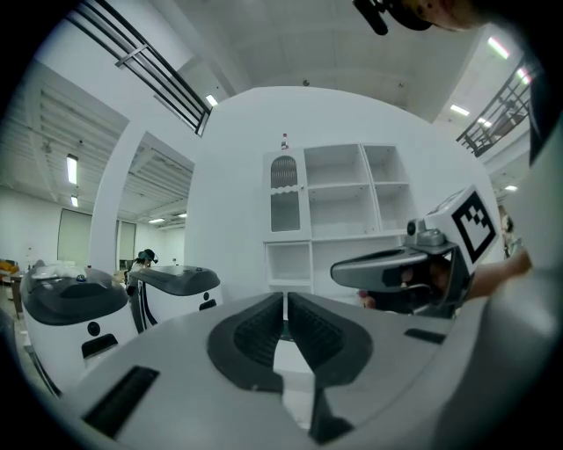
Input: Say the depth of pixel (191, 148). (Unit: metres)
Output: 1.486 m.
Input: Say the depth of the shelves seen at (339, 211). (Unit: metres)
Output: 0.968 m.
Input: Say the depth of pixel (232, 120). (Unit: metres)
Output: 1.537 m.
Input: Say the depth of pixel (345, 192). (Unit: metres)
Output: 0.851 m.
Input: Say the depth of pixel (329, 107). (Unit: metres)
Output: 1.132 m.
Input: Say the depth of pixel (310, 199). (Unit: metres)
Output: 0.990 m.
Input: Check whether the distance from the camera to pixel (187, 186) exceeds 1.5 m. Write 1 for yes and 0 for no.
Output: 1
